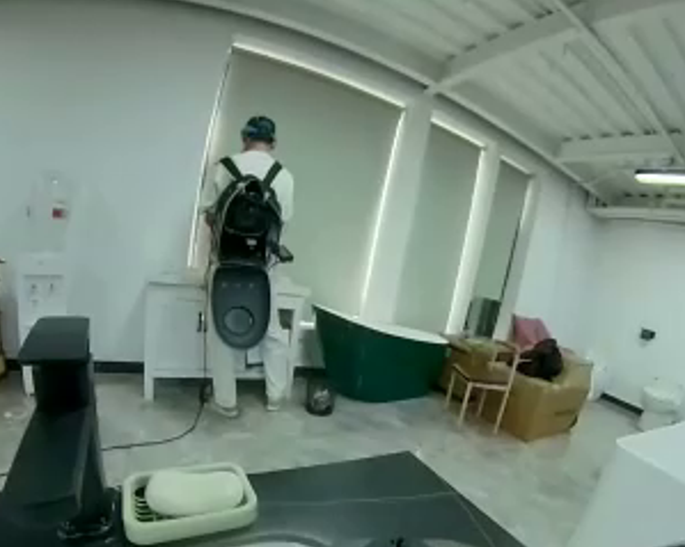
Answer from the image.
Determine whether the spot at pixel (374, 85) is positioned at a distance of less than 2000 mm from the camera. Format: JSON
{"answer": false}
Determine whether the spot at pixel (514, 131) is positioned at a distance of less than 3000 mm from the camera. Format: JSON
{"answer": false}
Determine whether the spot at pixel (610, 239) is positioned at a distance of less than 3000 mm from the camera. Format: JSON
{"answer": false}
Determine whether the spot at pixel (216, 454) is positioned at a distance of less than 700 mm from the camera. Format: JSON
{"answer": false}
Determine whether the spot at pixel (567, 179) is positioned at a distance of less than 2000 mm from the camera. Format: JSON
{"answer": false}
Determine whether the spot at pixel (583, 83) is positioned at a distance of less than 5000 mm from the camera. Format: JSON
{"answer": true}
